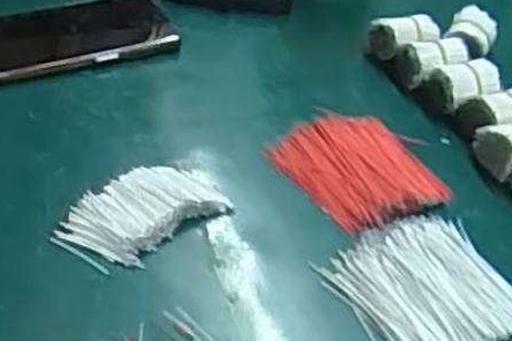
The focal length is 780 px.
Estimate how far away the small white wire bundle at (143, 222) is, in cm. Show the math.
Endpoints: (75, 254), (206, 175)
Physical size: about 9.2 cm
Apparent size = sqrt((206 - 75)^2 + (254 - 175)^2) = 153 px
Distance = focal length * physical size / apparent size = 780 * 9.2 / 153 = 46.9 cm
